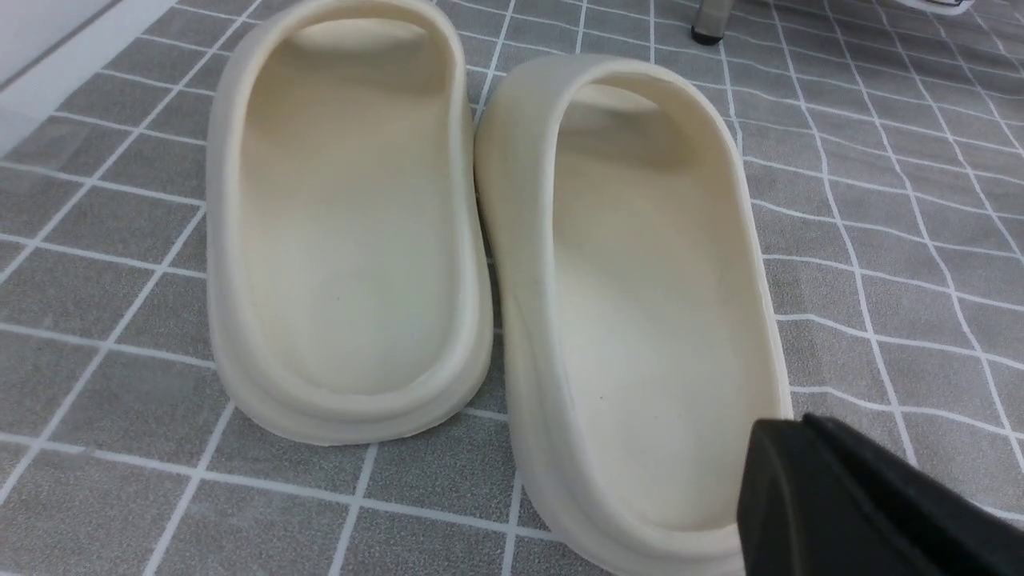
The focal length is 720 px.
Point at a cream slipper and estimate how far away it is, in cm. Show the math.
Position in the image: (640, 304)
Opposite edges: (504, 334), (771, 299)
Apparent size = sqrt((771 - 504)^2 + (334 - 299)^2) = 269 px
Actual size: about 9.5 cm
Distance = focal length * actual size / apparent size = 720 * 9.5 / 269 = 25.4 cm
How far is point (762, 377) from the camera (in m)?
0.244
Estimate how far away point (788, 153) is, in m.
0.402
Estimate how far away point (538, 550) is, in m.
0.217
